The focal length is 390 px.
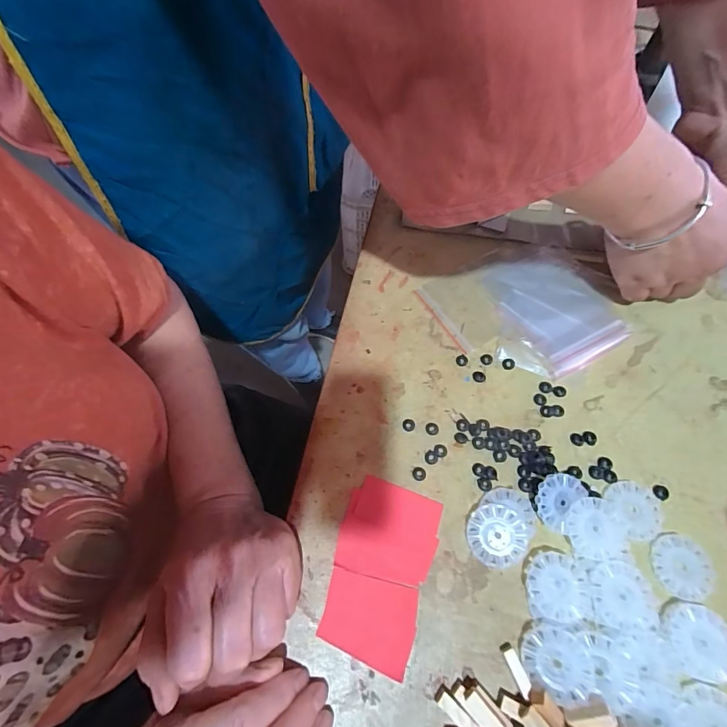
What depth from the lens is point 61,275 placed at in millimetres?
239

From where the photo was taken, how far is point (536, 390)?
0.334 metres

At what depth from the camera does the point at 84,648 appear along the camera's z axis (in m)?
0.270

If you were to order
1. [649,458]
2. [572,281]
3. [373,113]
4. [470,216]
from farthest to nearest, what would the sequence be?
[572,281]
[649,458]
[470,216]
[373,113]

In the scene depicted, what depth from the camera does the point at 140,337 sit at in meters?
0.342

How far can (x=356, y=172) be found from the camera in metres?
1.307

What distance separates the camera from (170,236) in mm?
368

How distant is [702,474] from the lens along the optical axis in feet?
1.015

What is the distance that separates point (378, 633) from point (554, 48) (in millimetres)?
323

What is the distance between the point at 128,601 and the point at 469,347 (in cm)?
33.9

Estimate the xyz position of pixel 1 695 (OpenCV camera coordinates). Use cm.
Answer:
(-20.3, 18.5, 22.5)

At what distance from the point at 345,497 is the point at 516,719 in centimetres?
15.8

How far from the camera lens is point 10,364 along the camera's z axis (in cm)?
19.7

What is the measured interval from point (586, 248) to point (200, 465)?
1.369 ft

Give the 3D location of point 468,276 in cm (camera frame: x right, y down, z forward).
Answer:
(10.3, -8.7, 38.6)

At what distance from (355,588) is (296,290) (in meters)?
0.416

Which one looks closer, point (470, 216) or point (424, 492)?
point (470, 216)

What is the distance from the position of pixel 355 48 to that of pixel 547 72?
0.079 m

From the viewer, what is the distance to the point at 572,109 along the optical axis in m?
0.173

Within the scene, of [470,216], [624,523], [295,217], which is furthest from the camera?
[295,217]

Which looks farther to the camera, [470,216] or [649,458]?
[649,458]

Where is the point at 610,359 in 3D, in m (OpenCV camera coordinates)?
(0.214, -0.005, 0.345)

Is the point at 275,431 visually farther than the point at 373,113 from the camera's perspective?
Yes
